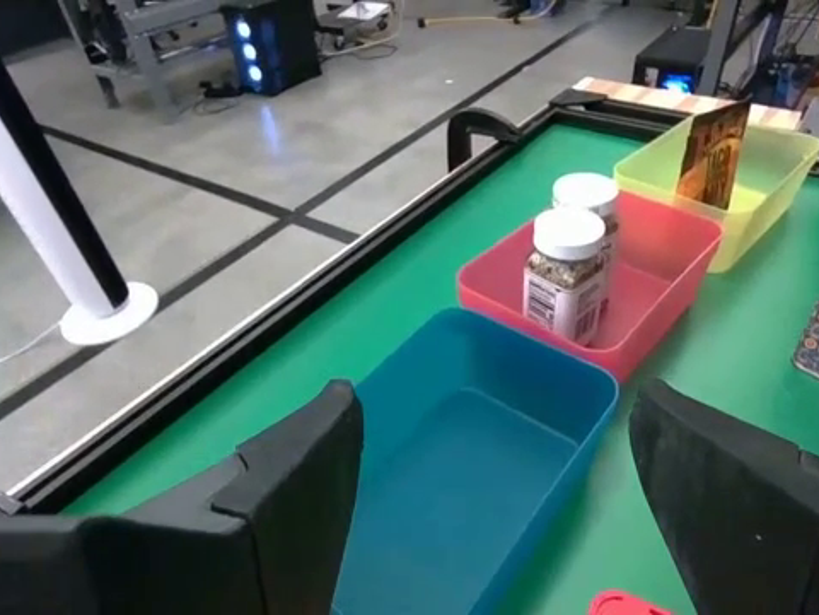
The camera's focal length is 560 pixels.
Determine if the end effector, advanced 0.11 m along its pointing direction, would still be short of the blue bin seen at (490, 409).
Answer:
yes
Determine if the end effector, advanced 0.8 m along its pointing direction, would still be short of the pink tray seen at (667, 238).
Answer:
no
How much lateral travel brings the tool tip in line with the pink tray seen at (667, 238)? In metres, please. Just the number. Use signs: + is right.
Answer:
0.190
